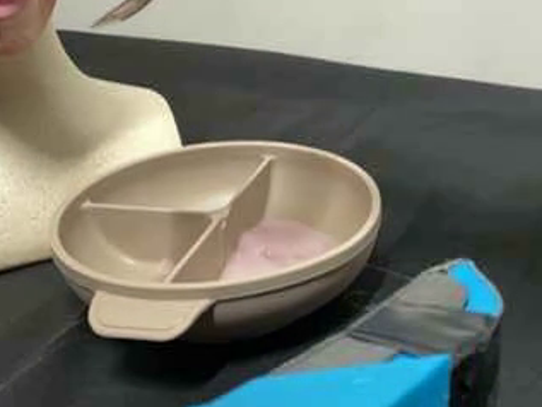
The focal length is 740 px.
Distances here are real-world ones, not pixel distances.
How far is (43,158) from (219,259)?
0.148m

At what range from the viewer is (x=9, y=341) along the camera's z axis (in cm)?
41.3

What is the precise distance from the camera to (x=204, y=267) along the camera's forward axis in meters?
0.391

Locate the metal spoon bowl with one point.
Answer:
(132, 0)

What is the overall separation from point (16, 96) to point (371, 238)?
0.800 feet

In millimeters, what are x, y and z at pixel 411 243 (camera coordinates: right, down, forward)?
(84, 24, 441)

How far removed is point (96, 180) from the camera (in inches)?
17.11

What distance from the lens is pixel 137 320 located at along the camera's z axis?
343 millimetres

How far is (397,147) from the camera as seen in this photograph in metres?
0.552

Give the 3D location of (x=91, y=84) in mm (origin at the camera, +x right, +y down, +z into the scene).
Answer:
(-116, -78, 512)

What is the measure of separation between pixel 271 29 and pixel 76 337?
1.649 feet

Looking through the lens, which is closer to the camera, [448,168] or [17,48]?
[17,48]

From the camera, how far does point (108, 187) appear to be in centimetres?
44.0

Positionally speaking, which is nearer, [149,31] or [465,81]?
[465,81]

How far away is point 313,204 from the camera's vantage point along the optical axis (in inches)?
17.49

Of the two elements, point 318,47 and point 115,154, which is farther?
point 318,47

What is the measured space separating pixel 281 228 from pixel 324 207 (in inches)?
1.10

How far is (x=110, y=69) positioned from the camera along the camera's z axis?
75.4 centimetres
